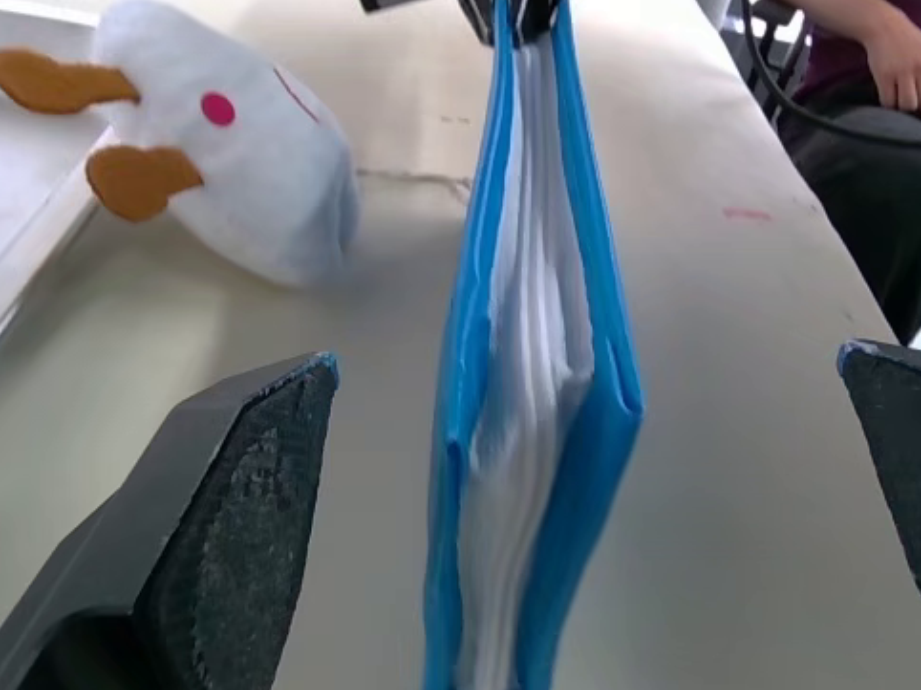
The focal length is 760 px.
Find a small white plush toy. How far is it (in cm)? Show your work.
Pixel: (232, 144)
Edges: (134, 220), (232, 40)
Apparent span = √((232 − 134)² + (220 − 40)²) = 205 px
Physical span ≈ 5.5 cm
Depth = focal length × physical span ÷ apparent span = 760 × 5.5 ÷ 205 = 20.4 cm
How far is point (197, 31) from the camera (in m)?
0.201
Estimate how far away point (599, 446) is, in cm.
10.6
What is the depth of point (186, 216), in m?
0.207
